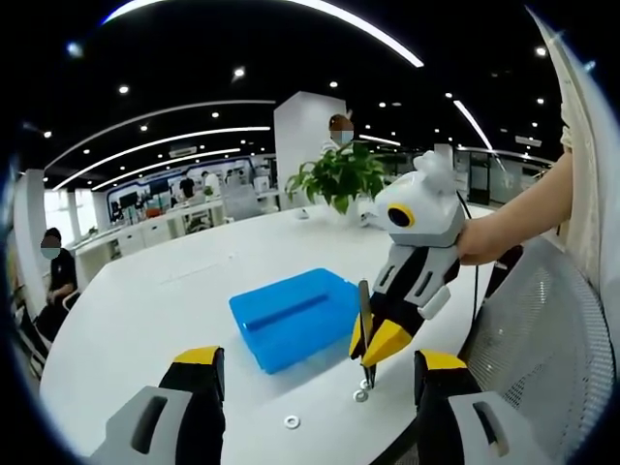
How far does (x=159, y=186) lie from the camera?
3.71m

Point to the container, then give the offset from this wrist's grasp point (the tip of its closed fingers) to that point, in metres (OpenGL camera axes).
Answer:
(301, 339), offset (-0.026, -0.040, -0.099)

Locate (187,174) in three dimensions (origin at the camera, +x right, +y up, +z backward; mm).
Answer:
(-3350, 1940, -4044)

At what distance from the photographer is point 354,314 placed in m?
0.26

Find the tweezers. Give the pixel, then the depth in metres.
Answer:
(365,325), 0.167 metres

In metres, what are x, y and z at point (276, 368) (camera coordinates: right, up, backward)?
(-0.053, -0.136, -0.208)

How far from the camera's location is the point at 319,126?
9.110 feet

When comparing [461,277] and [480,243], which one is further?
[461,277]

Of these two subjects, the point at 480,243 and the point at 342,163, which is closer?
the point at 480,243

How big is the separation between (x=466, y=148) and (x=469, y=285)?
5725 millimetres

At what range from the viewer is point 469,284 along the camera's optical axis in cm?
34.3

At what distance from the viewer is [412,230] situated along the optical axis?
0.17m

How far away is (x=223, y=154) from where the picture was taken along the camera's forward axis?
14.208 feet

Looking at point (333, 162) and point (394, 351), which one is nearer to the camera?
point (394, 351)

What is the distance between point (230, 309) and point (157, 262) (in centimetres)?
52.1

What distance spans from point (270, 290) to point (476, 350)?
1.058 ft

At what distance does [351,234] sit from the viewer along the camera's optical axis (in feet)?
2.30

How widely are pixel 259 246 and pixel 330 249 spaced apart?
24.0 centimetres

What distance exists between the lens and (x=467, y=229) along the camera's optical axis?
0.16m
